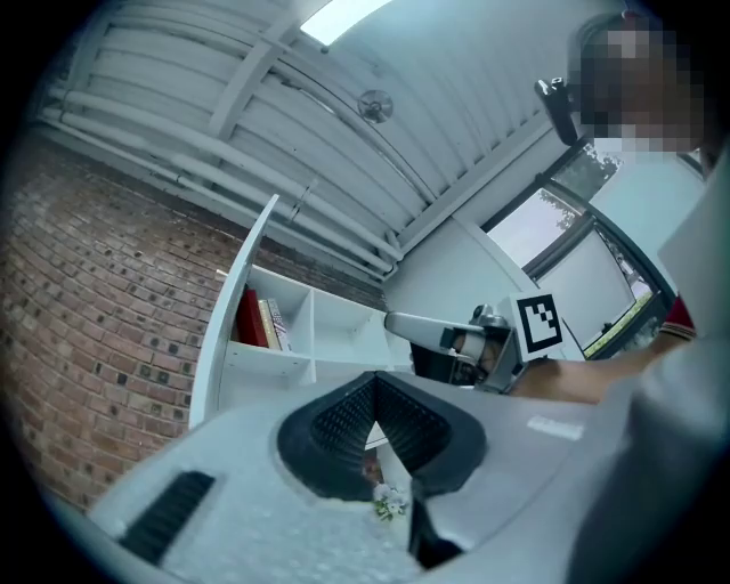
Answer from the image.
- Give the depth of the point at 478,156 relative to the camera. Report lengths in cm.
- It's about 126 centimeters away.
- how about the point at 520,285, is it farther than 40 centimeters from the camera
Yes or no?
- yes
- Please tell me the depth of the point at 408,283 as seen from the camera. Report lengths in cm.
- Its depth is about 168 centimeters.
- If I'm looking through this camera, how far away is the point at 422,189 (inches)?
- 58 inches, roughly.
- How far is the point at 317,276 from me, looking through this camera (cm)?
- It's 131 centimeters away.
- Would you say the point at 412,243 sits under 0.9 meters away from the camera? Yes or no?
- no
